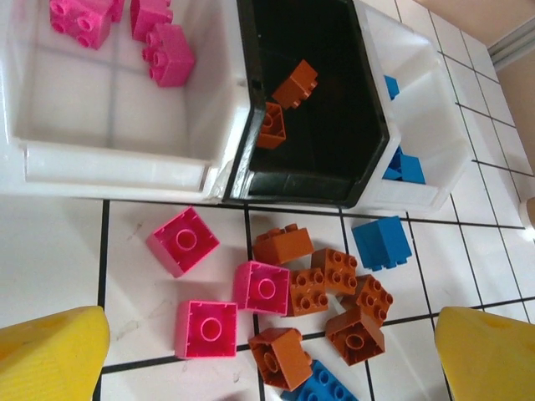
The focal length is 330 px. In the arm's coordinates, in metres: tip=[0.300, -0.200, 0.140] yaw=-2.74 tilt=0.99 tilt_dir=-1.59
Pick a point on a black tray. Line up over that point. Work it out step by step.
Black tray: pixel (252, 92)
Spot straight below the gripper: (151, 332)
Offset right in the picture ≈ 0.019 m
Offset up in the picture ≈ 0.129 m
Picture right, in the arm's axes = (cos(yaw), sin(yaw)) = (cos(-2.74), sin(-2.74)) = (-0.920, -0.391)
Picture up, in the arm's axes = (-sin(yaw), cos(yaw)) = (0.391, -0.920)
Move = offset right × picture right + offset up × picture up = 0.019 × (-0.920, -0.391) + 0.129 × (0.391, -0.920) = (0.033, -0.126) m
New position = tip + move = (0.300, -0.200) + (0.033, -0.126) = (0.333, -0.326) m
Length of the move = √(0.033² + (-0.126)²) = 0.130 m
Already lined up (within 0.02 m)? 0.130 ≥ 0.02, so no
